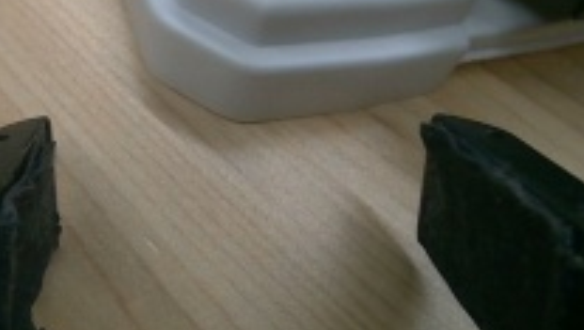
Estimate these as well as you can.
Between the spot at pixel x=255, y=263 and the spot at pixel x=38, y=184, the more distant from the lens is the spot at pixel x=255, y=263.
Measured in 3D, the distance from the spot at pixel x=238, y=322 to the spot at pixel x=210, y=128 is 3.7cm.
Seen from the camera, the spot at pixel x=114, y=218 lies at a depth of 10.8cm.
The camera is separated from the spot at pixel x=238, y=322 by 10.7cm.
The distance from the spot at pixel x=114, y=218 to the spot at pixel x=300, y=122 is 4.2cm.
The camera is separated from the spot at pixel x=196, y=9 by 10.5cm.
